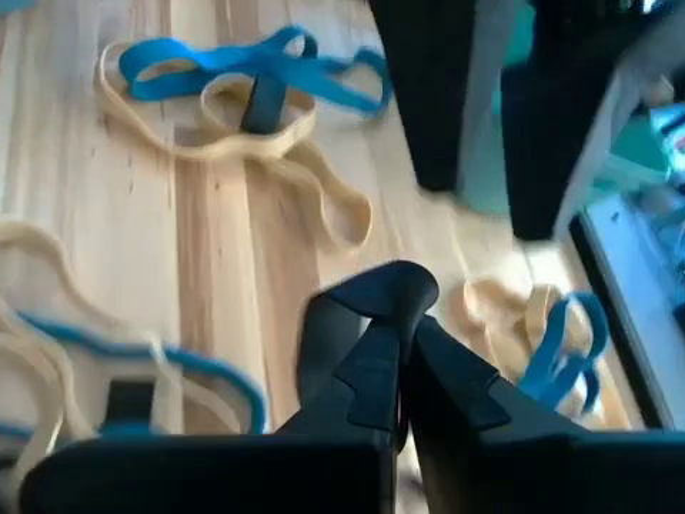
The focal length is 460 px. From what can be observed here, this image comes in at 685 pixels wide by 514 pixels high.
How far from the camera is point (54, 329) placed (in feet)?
0.673

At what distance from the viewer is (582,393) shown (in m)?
0.371

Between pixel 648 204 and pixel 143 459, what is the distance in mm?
3545

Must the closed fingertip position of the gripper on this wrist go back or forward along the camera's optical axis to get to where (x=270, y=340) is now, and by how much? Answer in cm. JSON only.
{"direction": "forward", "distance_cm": 15.4}

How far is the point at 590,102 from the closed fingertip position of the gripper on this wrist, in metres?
0.080

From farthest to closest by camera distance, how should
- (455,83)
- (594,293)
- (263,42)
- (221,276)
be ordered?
(594,293), (263,42), (221,276), (455,83)

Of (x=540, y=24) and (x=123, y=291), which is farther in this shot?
(x=123, y=291)

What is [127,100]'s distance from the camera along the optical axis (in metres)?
0.281

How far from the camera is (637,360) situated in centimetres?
42.6

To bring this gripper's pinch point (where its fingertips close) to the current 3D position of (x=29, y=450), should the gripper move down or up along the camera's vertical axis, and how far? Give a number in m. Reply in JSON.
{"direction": "down", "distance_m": 0.052}

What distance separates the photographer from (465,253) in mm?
385

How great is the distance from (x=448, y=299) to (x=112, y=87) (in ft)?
0.869

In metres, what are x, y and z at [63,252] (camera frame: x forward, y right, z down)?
(0.222, -0.131, -0.002)

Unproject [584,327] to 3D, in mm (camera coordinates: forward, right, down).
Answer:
(387, 208, 61)

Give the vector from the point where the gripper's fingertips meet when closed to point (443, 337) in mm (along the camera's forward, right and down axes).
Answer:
(-19, 4, -3)

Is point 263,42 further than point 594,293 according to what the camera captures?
No

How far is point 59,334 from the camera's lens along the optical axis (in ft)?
0.678

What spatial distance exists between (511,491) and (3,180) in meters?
0.262

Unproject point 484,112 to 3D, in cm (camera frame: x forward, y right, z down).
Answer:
(9.7, 3.0, -3.1)

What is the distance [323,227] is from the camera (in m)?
0.315

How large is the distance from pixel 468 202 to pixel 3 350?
1.108 feet

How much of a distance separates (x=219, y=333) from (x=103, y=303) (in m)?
0.057

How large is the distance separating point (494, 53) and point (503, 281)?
32.3 cm

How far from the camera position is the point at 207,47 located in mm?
334

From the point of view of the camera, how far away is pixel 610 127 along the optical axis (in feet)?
0.396

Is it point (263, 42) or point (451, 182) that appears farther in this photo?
point (263, 42)

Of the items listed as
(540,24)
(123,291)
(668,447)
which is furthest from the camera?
(123,291)
